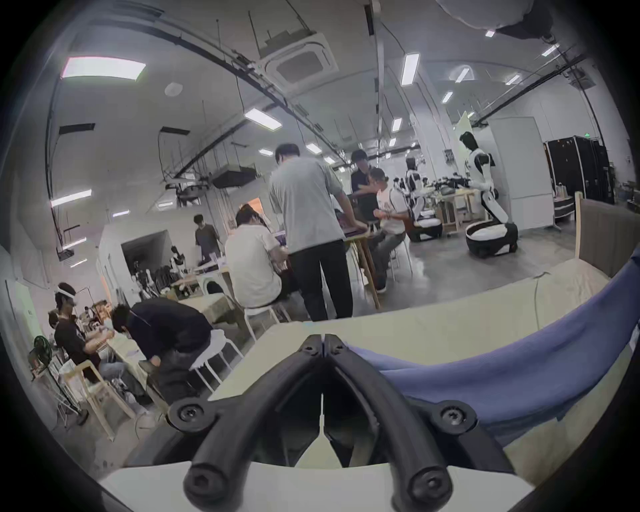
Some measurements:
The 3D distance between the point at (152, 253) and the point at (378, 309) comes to 6.88 meters.
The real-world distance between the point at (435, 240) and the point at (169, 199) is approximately 8.15 meters.
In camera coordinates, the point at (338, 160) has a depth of 7.16 meters.
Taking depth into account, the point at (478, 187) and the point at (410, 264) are 1.35 meters apart.
